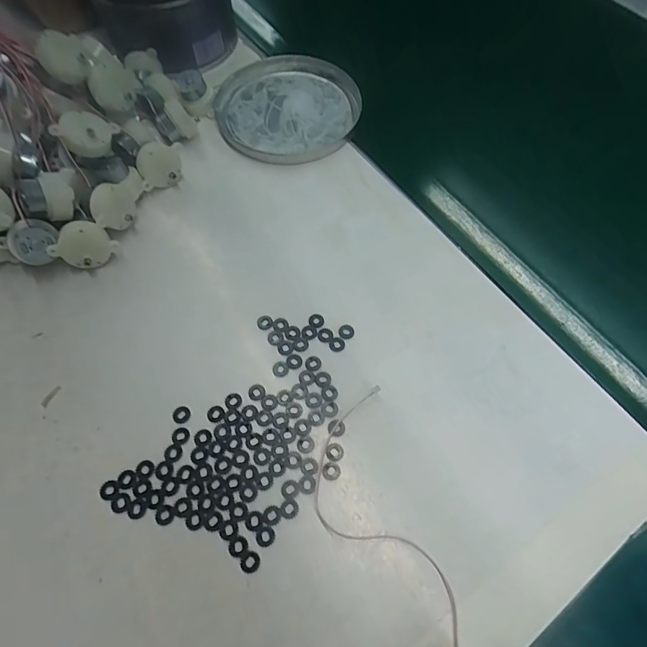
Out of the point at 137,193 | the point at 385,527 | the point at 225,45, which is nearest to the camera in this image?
the point at 385,527

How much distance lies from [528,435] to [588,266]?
0.720m

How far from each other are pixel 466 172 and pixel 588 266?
31.7 cm

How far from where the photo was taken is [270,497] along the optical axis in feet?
0.772

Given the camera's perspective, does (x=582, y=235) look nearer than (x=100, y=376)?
No

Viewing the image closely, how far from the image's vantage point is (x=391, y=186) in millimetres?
348

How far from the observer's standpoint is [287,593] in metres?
0.215

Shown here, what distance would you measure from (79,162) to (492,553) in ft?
1.224

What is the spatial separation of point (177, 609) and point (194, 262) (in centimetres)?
22.2

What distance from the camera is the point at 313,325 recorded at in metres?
0.283

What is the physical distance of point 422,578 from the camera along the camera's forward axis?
219mm

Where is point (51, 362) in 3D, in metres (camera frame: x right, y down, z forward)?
(-0.178, 0.025, 0.267)

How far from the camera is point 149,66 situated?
366mm

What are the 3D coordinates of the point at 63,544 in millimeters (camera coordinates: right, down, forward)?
(-142, 121, 223)

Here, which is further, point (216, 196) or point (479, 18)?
point (479, 18)

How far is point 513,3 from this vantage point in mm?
574

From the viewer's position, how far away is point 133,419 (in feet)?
0.835

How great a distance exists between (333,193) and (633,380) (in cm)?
25.4

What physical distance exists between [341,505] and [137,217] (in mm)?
257

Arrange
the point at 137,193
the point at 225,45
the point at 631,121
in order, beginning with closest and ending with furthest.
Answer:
the point at 137,193, the point at 225,45, the point at 631,121

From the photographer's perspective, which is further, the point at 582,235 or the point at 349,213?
the point at 582,235

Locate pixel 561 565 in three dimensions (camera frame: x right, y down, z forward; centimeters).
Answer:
(13.0, 13.2, 22.3)

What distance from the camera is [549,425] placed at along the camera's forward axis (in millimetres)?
255
